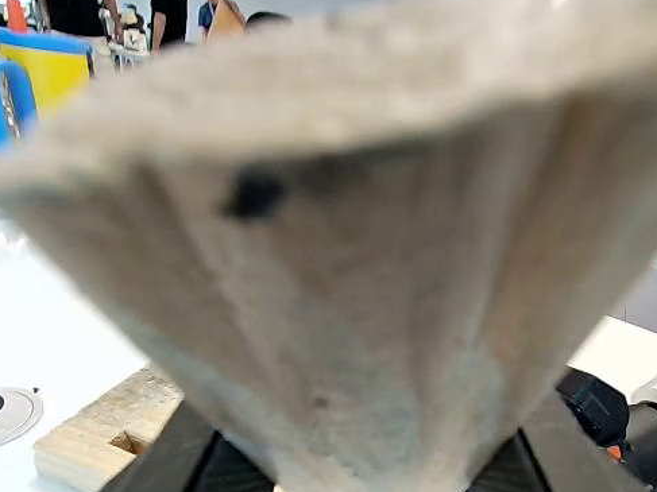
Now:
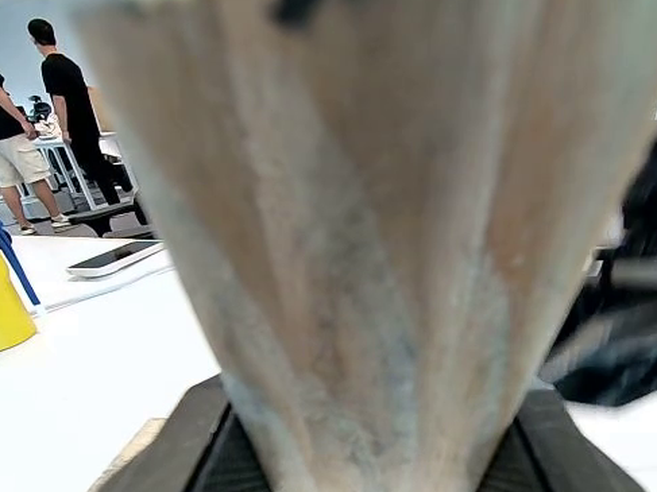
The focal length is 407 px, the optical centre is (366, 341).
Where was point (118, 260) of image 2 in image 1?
hidden
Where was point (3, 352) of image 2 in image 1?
hidden
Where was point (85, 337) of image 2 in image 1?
hidden
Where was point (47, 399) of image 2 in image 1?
hidden
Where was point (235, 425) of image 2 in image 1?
on the gripper
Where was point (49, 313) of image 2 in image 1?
hidden
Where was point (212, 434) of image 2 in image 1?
on the gripper
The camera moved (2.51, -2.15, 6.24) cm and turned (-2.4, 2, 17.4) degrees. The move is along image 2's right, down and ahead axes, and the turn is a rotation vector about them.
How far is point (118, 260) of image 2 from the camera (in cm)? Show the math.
Match in image 1: hidden, so can't triangulate
Depth: about 58.8 cm
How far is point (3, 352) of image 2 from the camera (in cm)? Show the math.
Match in image 1: hidden, so can't triangulate
Depth: about 40.1 cm
